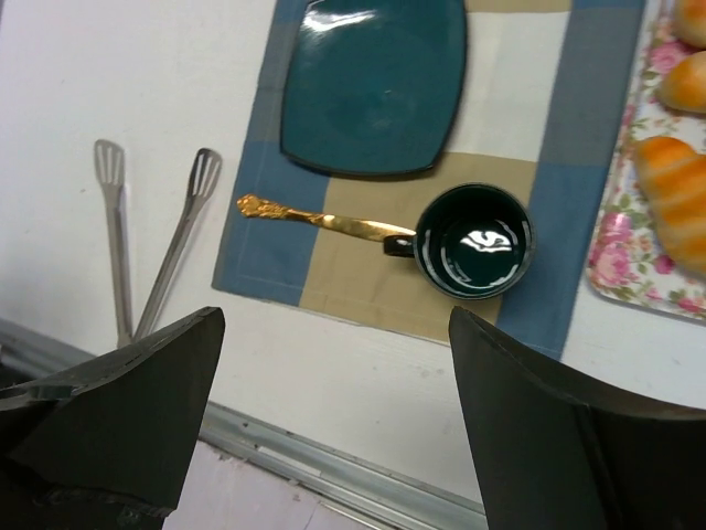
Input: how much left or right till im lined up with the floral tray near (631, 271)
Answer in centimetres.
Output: 23.6 cm right.
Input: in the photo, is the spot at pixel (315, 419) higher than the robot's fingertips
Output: Nope.
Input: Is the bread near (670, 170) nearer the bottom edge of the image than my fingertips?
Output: Nope.
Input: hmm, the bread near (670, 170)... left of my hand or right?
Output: Right.
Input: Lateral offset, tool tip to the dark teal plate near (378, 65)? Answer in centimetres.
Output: 2.9 cm right.
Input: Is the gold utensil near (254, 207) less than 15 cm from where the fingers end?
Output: Nope.
